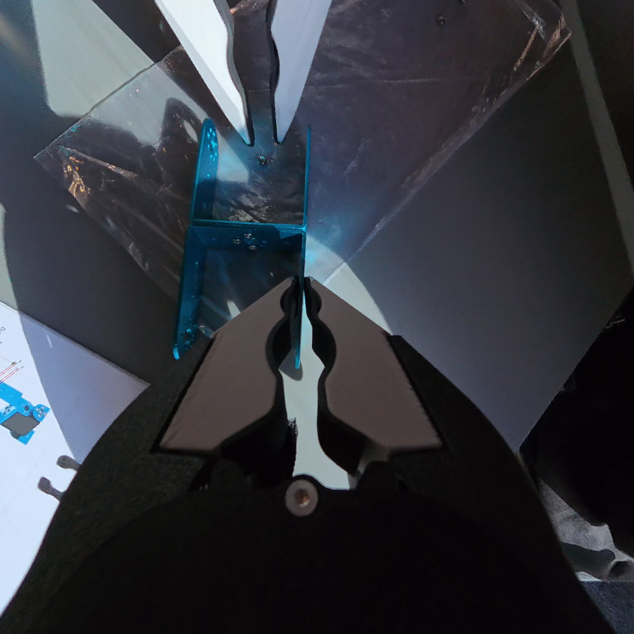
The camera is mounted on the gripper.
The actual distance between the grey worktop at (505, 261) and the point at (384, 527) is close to 16.5 centimeters.
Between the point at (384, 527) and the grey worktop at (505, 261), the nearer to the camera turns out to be the point at (384, 527).
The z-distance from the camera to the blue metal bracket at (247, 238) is 14.6 centimeters.
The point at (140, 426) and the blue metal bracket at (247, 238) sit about 10.3 centimeters from each other.
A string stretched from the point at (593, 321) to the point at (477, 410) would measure 14.3 centimeters.
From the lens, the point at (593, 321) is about 16.4 centimeters away.
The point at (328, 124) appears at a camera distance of 17.6 centimeters.
